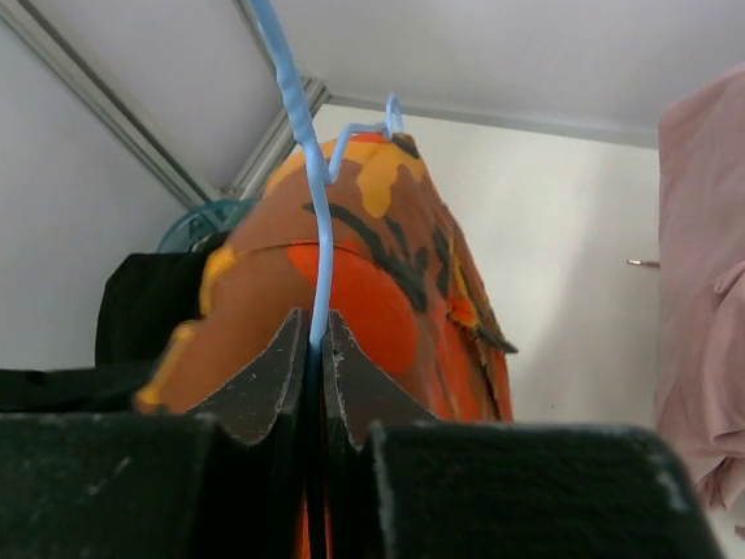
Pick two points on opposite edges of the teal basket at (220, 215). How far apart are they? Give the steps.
Physical span ~ 13.9 cm
Opposite edges: (157, 247), (248, 200)
Span in pixels = sqrt((248 - 157)**2 + (247 - 200)**2) = 102 px
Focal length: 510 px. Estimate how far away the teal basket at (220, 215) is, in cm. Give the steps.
Depth = focal length * physical span / span in pixels = 510 * 13.9 / 102 = 69.5 cm
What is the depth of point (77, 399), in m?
0.161
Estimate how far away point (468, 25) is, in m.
0.617
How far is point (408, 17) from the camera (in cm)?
65.0
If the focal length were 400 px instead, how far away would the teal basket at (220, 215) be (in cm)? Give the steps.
Depth = focal length * physical span / span in pixels = 400 * 13.9 / 102 = 54.5 cm
